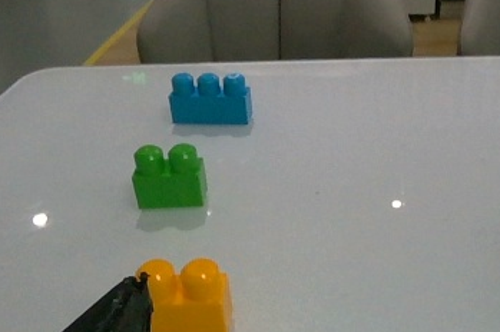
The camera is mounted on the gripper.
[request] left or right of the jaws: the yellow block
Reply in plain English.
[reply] Going by the photo, left.
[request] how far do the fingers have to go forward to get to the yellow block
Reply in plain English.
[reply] Roughly 8.3 inches.
